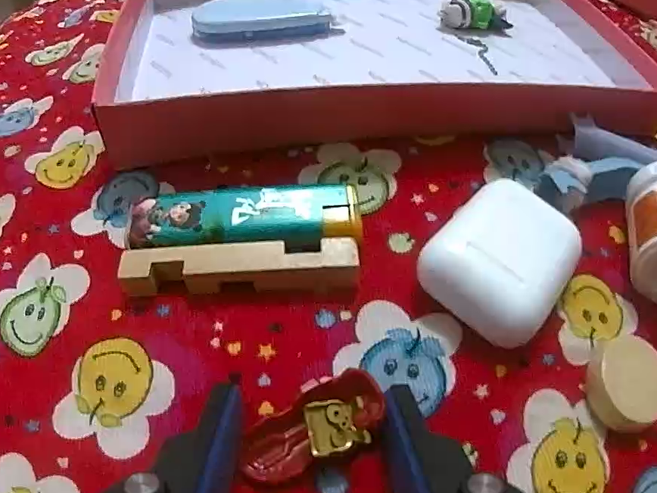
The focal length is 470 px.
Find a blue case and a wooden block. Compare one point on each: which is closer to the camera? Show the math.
Blue case: at (260, 23), depth ≈ 21.7 cm
Wooden block: at (240, 270), depth ≈ 13.9 cm
Compare the depths: 13.9 < 21.7
Closer: wooden block
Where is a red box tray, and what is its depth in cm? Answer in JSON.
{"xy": [380, 113], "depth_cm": 16.7}
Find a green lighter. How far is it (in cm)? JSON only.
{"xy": [244, 213], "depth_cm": 15.0}
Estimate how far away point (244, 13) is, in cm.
22.1
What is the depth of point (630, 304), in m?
0.141
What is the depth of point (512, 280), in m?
0.123
